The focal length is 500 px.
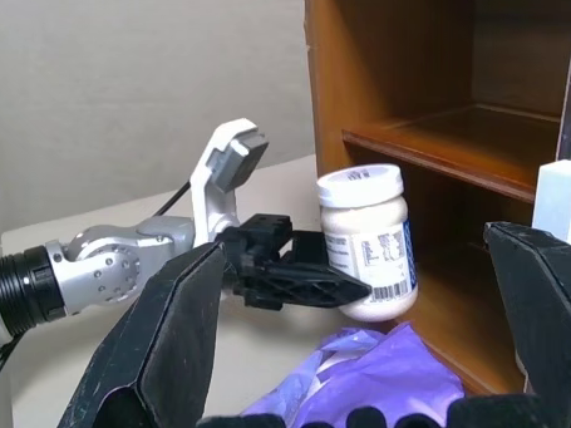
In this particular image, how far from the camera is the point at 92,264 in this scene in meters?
0.341

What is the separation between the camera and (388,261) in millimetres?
310

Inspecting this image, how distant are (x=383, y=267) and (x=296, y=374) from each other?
87 millimetres

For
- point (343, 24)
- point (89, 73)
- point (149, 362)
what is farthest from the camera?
point (89, 73)

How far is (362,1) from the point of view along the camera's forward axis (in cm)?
40.1

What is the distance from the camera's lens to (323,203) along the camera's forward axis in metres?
0.312

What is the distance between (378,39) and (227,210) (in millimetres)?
203

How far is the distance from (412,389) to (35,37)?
80.2 centimetres

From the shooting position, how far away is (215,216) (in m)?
0.350

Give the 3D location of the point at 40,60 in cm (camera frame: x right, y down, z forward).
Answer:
(-40.4, -25.3, 80.5)

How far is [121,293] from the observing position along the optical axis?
1.170 feet

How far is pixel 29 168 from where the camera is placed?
0.853m

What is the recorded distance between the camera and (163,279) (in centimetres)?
8.9

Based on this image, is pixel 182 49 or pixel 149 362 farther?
pixel 182 49

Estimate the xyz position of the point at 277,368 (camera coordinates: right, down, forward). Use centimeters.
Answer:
(-0.5, 11.1, 35.1)

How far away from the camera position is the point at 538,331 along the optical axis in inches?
3.20

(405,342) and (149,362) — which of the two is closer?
(149,362)

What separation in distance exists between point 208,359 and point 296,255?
0.840 ft

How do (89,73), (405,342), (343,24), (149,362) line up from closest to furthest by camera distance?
(149,362)
(405,342)
(343,24)
(89,73)

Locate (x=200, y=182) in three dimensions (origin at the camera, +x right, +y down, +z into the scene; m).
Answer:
(-0.059, -0.022, 0.340)

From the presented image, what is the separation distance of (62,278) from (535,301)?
318mm

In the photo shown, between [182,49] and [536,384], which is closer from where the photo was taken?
[536,384]
